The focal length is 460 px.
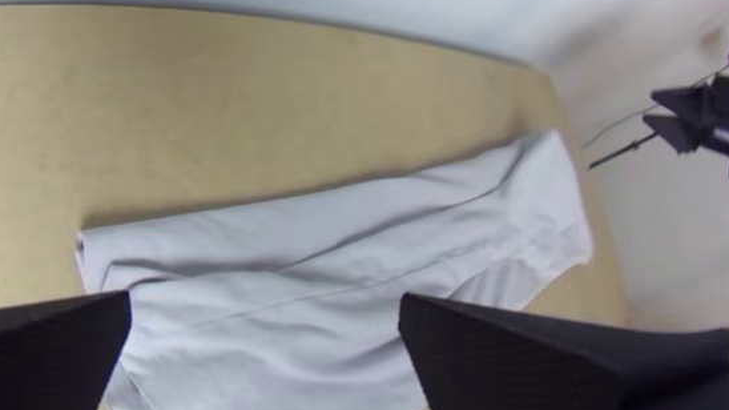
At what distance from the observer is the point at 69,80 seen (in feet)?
0.85

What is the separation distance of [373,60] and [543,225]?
316 mm

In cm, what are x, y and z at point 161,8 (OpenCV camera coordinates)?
(-16.3, -16.5, 33.0)

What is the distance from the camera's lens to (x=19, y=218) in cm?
21.5

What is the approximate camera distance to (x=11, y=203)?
8.44 inches

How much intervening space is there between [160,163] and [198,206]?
0.134 ft

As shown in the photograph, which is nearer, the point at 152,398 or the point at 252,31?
the point at 152,398

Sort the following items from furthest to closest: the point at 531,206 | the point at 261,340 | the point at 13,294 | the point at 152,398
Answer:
1. the point at 531,206
2. the point at 261,340
3. the point at 152,398
4. the point at 13,294

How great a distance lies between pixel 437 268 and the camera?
445 millimetres

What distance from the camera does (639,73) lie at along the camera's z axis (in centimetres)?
150.6

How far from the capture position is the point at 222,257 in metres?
0.30

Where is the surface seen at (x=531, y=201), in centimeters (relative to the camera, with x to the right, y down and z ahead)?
(22.4, -0.3, 58.6)

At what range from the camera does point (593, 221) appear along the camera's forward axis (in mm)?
807

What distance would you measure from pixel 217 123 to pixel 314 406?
0.738 feet

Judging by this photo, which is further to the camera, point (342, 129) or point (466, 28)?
point (466, 28)

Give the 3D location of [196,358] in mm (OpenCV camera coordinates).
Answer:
(-102, 99, 266)

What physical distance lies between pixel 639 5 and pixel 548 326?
3.351 feet

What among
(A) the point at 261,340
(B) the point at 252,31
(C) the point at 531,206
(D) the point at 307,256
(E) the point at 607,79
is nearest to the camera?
(A) the point at 261,340

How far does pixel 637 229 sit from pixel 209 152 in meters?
1.74

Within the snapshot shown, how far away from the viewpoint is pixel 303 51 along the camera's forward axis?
16.69 inches

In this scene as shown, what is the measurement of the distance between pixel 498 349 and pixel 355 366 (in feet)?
0.96

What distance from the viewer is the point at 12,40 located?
0.772ft

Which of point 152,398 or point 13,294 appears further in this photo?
point 152,398
